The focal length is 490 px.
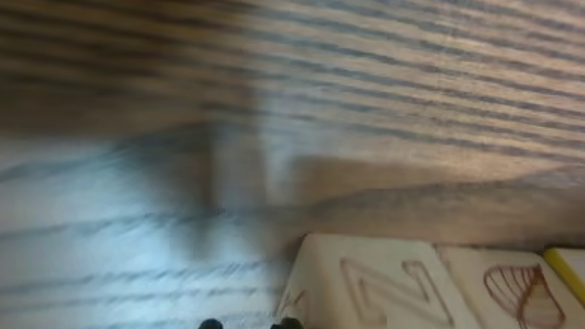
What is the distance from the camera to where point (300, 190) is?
97mm

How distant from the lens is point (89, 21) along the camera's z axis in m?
0.071

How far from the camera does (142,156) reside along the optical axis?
0.282 ft

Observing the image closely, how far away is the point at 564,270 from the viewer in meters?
0.116

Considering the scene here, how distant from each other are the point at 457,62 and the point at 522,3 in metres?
0.013

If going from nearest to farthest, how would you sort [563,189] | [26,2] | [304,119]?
[26,2] → [304,119] → [563,189]

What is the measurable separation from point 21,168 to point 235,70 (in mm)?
41

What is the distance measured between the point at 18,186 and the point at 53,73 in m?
0.024

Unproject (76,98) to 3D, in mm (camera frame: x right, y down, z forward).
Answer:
(-35, -11, 77)

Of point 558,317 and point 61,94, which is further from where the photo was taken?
point 558,317

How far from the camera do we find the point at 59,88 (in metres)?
0.076

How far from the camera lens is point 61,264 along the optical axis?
9.7 centimetres

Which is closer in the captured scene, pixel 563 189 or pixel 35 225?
pixel 35 225

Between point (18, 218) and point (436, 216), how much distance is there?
0.085 metres

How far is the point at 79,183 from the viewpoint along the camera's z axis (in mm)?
86

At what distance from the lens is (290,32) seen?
0.078m

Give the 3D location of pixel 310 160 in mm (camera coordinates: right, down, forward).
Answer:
(3, -1, 94)

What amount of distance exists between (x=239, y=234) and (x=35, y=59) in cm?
5.1

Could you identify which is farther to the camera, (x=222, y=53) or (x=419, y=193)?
(x=419, y=193)

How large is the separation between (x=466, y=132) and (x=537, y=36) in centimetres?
2.0

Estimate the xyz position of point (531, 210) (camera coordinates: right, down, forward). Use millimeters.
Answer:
(52, 10, 113)

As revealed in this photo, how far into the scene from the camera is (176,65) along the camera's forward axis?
0.077 m

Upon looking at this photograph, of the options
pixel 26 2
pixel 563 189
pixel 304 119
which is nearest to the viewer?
pixel 26 2
